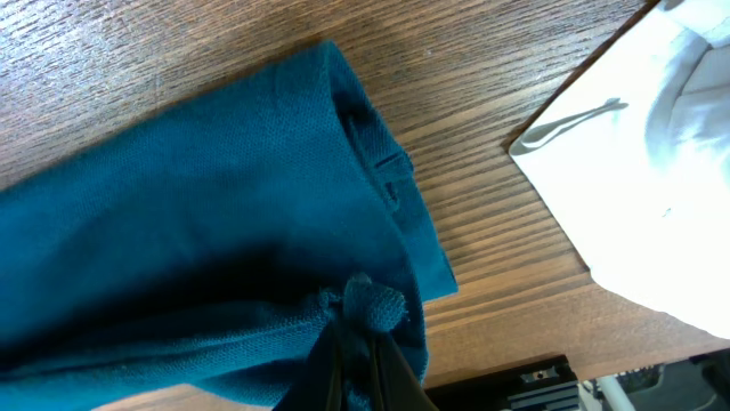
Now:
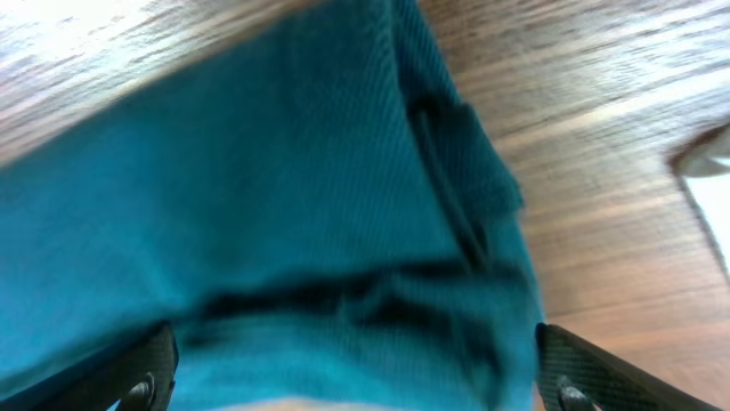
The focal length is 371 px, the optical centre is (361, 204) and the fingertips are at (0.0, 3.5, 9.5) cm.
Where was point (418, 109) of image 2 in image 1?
[347, 113]
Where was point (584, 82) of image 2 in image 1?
[443, 99]
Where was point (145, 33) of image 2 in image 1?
[180, 70]
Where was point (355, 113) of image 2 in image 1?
[311, 110]
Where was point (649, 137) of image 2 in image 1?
[486, 130]
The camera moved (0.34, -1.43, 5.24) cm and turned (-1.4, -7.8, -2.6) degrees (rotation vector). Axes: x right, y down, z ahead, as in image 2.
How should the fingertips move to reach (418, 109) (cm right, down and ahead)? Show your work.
Match in image 1: (347, 113)
Lens distortion: small, but the point shifts too little to triangulate reliably
Estimated depth ≈ 8.1 cm
Right of the camera = (x - centre x) · depth / focal length = (418 - 361) · 8.1 / 371 = 1.2 cm
Down from the camera = (y - centre y) · depth / focal length = (109 - 204) · 8.1 / 371 = -2.1 cm
Offset = (right, down, depth) - fingertips = (1.2, -2.1, 8.1) - (0.0, 3.5, 9.5) = (1.2, -5.6, -1.4) cm
Between the fingers? no
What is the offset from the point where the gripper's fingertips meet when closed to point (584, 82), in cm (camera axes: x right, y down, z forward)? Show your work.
Match in image 1: (443, 99)
Lens distortion: small
With the camera's turn undone = (443, 99) rotated by (1.4, 7.8, 2.6) degrees = (504, 90)
Shift in x = 504 - 584 = -80 px
Pixels from centre = 504 - 361 = 143 px
Depth = (focal length · move right - pixels from centre · move ahead) / shift = (371 · 0.34 - 143 · 5.24) / (-80) = (126.14 - 749.32) / (-80) = -623.18 / (-80) = 7.8 cm
Right of the camera = (x - centre x) · depth / focal length = (584 - 361) · 7.8 / 371 = 4.7 cm
Down from the camera = (y - centre y) · depth / focal length = (82 - 204) · 7.8 / 371 = -2.6 cm
Offset = (right, down, depth) - fingertips = (4.7, -2.6, 7.8) - (0.0, 3.5, 9.5) = (4.7, -6.1, -1.7) cm
Between the fingers? no
